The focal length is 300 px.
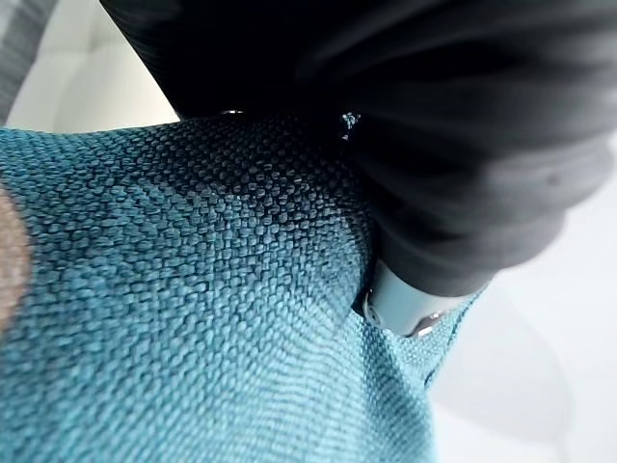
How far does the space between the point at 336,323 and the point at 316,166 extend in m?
0.038

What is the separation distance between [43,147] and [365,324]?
9.1 centimetres

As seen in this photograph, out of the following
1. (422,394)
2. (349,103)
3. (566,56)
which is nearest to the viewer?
(566,56)

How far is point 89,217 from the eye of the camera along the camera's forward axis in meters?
0.060

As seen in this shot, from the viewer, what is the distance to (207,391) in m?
0.060

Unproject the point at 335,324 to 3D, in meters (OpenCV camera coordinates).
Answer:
(0.005, 0.019, 0.074)

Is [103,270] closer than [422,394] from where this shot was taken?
Yes

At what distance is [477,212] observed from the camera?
5.7 centimetres

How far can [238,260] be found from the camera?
63 mm

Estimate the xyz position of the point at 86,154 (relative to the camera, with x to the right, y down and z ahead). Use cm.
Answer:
(-5.1, -2.1, 6.7)

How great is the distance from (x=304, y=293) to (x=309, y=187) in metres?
0.024

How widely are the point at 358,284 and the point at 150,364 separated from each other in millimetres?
46

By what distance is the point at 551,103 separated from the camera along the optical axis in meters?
0.043

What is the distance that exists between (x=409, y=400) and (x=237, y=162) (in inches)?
3.64

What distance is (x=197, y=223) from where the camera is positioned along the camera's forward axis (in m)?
0.062

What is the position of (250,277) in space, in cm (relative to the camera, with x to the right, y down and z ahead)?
(-1.4, 0.6, 6.3)

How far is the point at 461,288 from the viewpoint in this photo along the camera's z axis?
7.3 centimetres

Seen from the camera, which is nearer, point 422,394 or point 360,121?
point 360,121

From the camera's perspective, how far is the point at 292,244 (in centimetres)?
6.5

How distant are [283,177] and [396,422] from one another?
0.089 metres

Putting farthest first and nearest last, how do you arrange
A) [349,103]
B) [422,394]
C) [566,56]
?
[422,394] > [349,103] > [566,56]

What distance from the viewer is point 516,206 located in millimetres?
55

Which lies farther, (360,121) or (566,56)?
(360,121)
